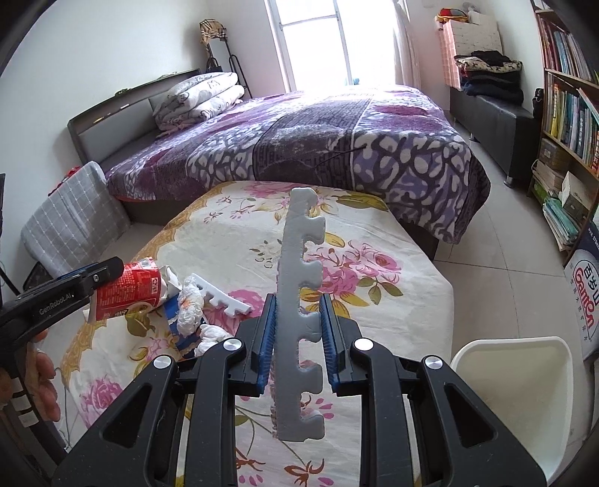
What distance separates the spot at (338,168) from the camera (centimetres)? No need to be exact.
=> 50
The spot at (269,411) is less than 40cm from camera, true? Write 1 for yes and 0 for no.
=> 1
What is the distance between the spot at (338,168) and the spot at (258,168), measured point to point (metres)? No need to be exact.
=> 0.22
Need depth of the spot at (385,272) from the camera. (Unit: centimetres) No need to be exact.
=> 30
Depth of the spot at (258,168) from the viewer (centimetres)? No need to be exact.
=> 58
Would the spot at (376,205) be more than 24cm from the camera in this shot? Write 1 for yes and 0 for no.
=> 1
